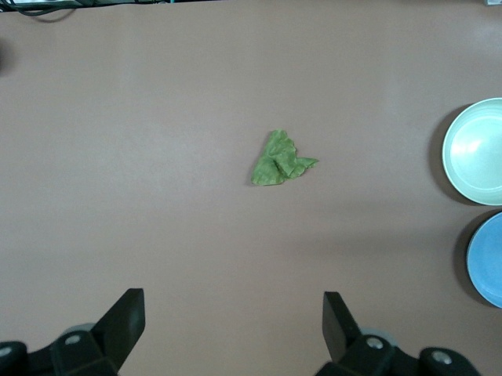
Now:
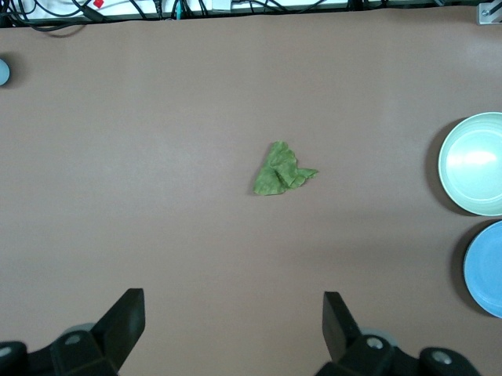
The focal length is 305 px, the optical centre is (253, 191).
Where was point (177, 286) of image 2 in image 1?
[175, 278]
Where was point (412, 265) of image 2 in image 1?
[415, 257]
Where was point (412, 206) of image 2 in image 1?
[415, 196]
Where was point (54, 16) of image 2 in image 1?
[42, 1]
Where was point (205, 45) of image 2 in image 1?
[200, 30]
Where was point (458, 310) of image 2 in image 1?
[461, 301]
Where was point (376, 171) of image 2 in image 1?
[378, 160]
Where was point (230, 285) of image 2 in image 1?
[228, 277]
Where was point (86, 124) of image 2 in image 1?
[79, 113]
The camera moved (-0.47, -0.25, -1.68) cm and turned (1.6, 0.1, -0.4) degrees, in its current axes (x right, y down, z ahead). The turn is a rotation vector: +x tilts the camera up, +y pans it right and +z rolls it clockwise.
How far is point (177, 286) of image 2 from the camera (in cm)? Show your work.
In image 1: (175, 278)
Lens distortion: small
Corrected for the turn = (175, 278) rotated by (-1.6, -0.1, 0.4) degrees = (173, 287)
Disparity in x = 173 - 177 = -4 px, too small to triangulate
Depth by eye ≈ 62.2 cm
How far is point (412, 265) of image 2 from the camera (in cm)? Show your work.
In image 1: (415, 257)
Lens distortion: small
Corrected for the turn = (415, 257) rotated by (-1.6, -0.1, 0.4) degrees = (415, 267)
Disparity in x = 415 - 412 = 3 px, too small to triangulate
Depth by eye ≈ 60.7 cm
